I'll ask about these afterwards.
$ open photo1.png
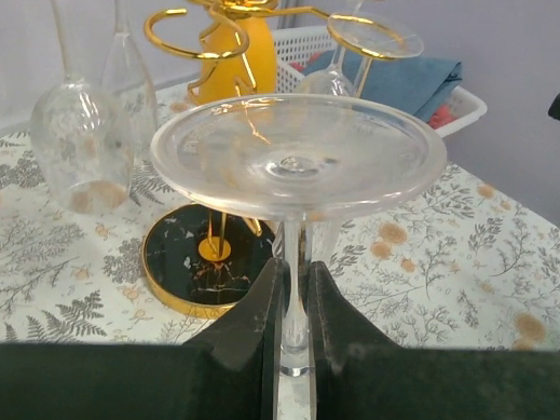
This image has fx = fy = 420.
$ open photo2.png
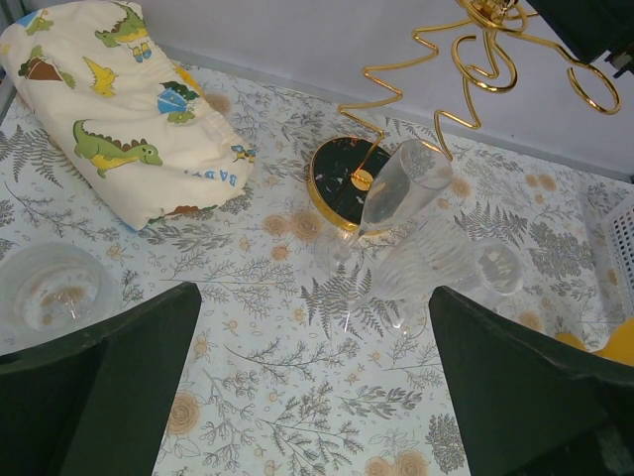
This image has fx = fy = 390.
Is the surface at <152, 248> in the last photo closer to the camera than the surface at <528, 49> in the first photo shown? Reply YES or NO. YES
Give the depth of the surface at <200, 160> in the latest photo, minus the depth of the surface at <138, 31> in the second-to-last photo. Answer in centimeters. -23.8
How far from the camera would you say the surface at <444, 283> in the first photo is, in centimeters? 52.2
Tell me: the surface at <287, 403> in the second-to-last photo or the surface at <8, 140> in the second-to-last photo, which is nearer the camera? surface at <287, 403> in the second-to-last photo
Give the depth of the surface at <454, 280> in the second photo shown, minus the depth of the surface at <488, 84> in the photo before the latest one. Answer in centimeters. -37.5
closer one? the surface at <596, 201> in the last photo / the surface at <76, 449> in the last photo surface at <76, 449> in the last photo
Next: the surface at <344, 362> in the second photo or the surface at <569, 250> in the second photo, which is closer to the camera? surface at <344, 362> in the second photo
